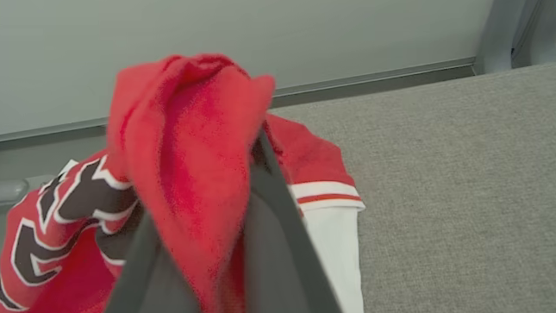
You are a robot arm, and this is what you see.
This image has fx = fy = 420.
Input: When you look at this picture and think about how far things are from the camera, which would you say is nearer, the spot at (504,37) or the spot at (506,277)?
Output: spot at (506,277)
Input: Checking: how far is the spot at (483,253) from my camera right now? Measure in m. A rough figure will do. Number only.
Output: 0.27
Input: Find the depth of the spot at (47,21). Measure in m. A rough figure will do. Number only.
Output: 0.53
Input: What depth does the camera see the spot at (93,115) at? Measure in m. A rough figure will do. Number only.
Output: 0.71
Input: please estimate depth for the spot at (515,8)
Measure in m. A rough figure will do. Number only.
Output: 0.60
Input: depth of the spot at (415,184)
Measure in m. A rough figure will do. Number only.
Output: 0.30
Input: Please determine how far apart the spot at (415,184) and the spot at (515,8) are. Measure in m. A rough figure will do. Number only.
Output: 0.44
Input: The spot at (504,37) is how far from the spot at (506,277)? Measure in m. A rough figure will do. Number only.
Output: 0.50
